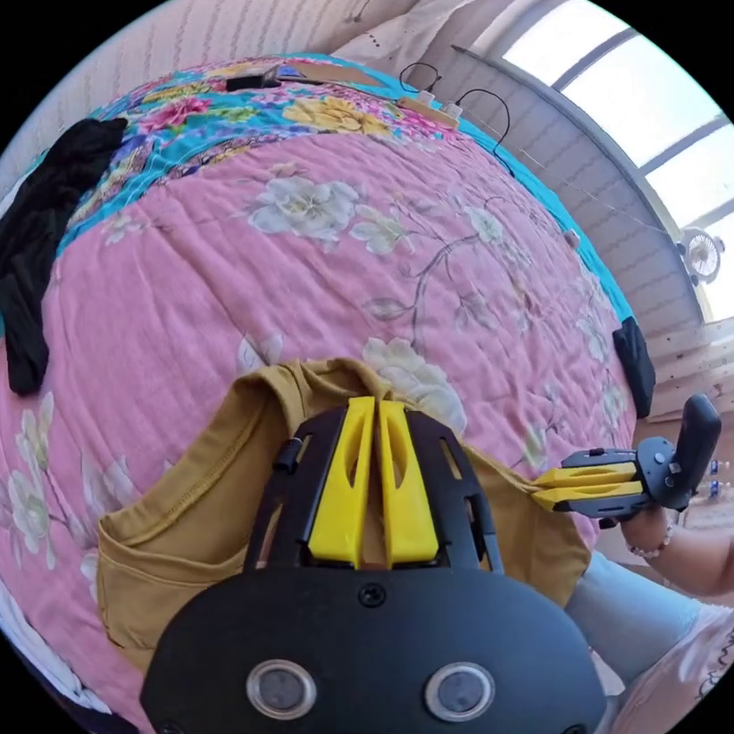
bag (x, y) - not in frame
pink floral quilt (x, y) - (x=219, y=255)
